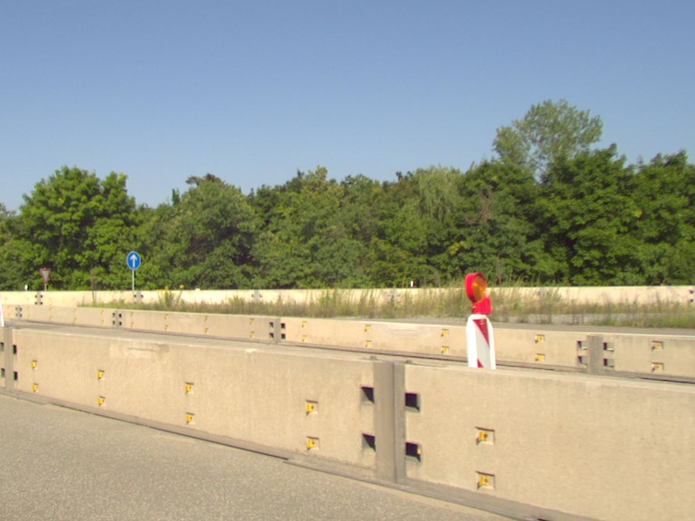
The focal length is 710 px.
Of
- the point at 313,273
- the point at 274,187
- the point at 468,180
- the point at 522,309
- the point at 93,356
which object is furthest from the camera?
the point at 274,187

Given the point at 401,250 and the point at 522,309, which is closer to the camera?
the point at 522,309

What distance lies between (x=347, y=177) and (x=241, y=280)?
34.8 m

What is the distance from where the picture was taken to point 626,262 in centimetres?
4215

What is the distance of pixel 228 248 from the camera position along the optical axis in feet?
139

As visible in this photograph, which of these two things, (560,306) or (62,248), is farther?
(62,248)

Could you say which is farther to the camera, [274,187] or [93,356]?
[274,187]

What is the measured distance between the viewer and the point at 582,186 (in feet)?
142

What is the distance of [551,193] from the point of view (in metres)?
47.0

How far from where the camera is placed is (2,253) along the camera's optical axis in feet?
162

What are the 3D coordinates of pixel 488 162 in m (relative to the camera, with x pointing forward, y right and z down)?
(44.96, 8.13, -5.66)

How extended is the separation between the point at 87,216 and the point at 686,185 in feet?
120

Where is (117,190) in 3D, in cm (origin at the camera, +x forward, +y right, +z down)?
(4703, -1571, -473)

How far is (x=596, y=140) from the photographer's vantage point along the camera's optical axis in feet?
156

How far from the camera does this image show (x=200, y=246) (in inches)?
1758

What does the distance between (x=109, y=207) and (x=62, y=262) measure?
4.89 metres

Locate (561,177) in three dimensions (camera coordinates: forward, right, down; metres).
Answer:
(44.66, 12.13, -4.68)

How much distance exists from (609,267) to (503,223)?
6070mm

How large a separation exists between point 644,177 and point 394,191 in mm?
25281

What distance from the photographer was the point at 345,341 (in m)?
12.7

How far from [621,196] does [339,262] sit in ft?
50.6

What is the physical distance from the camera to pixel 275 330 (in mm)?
13865

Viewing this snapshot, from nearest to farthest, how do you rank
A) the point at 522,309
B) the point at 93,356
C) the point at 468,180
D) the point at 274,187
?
the point at 93,356 → the point at 522,309 → the point at 468,180 → the point at 274,187
